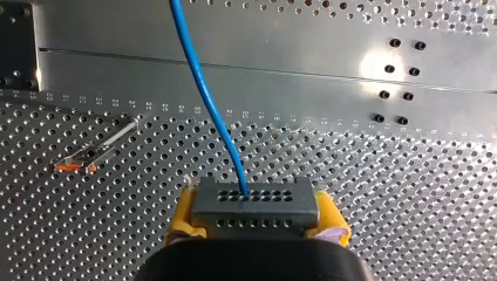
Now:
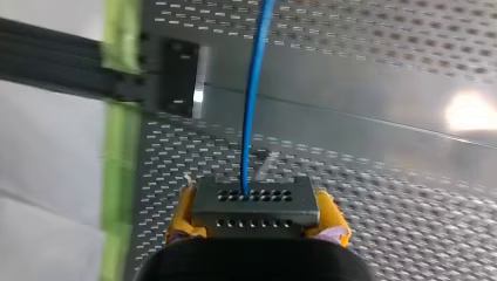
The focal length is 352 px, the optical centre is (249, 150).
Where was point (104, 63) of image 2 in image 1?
out of view
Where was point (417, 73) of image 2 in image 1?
[266, 13]
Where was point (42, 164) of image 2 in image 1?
out of view
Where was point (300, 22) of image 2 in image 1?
out of view
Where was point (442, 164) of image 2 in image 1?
[305, 105]
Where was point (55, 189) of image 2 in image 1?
out of view
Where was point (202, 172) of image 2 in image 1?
[63, 151]
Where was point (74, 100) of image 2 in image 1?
out of view
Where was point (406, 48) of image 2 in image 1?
out of view
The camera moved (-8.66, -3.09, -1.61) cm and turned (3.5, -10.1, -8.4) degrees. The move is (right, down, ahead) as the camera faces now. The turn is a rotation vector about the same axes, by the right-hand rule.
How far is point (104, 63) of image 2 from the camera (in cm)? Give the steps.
Same point in image 1: out of view, so can't triangulate
Estimated depth ~ 49.6 cm
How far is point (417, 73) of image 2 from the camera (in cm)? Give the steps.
Same point in image 1: (266, 13)
Lens distortion: small
Without the rotation = (266, 13) rotated by (-3.5, 10.1, 8.4) degrees = (347, 42)
Shift in x = 347 - 417 = -70 px
Pixels from centre = 347 - 249 = 98 px
Depth = (focal length * move right - pixels from centre * move ahead) / shift = (352 * (-8.66) - 98 * (-1.61)) / (-70) = (-3048.32 - (-157.78)) / (-70) = -2890.54 / (-70) = 41.3 cm
